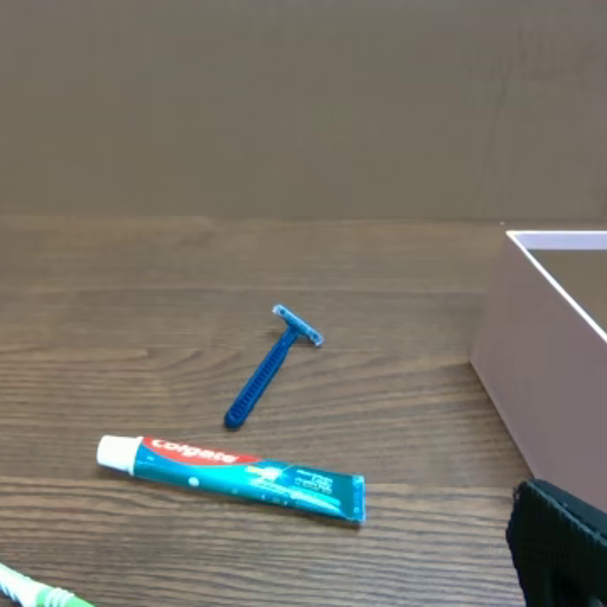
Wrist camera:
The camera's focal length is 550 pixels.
Operator: Horizontally, does moving the gripper right lead toward the tube?
[1] Yes [2] No
Robot: [1] Yes
Operator: Assess: does a 34cm forward motion of the gripper leave the fingertips short of the tube?
[1] Yes [2] No
Robot: [2] No
